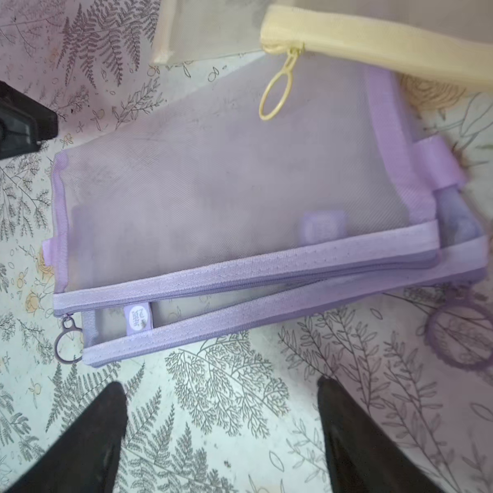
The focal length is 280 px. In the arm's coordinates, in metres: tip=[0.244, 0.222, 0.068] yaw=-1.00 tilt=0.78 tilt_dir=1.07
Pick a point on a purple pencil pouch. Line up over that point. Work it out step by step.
Purple pencil pouch: at (236, 200)
Spot straight below the gripper: (270, 365)
Offset right in the picture ~ -0.016 m
Offset up in the picture ~ 0.088 m
Picture right, in the arm's axes = (cos(yaw), sin(yaw)) = (cos(-1.00), sin(-1.00)) = (0.540, -0.841)
Picture up, in the arm's axes = (-sin(yaw), cos(yaw)) = (0.841, 0.540)
Move = offset right * picture right + offset up * picture up = -0.016 * (0.540, -0.841) + 0.088 * (0.841, 0.540) = (0.065, 0.061) m
Target = tip + move = (0.244, 0.222) + (0.065, 0.061) = (0.309, 0.283) m
Length of the move = sqrt(0.065**2 + 0.061**2) = 0.089 m
Lined up already (within 0.02 m)? 0.089 >= 0.02, so no
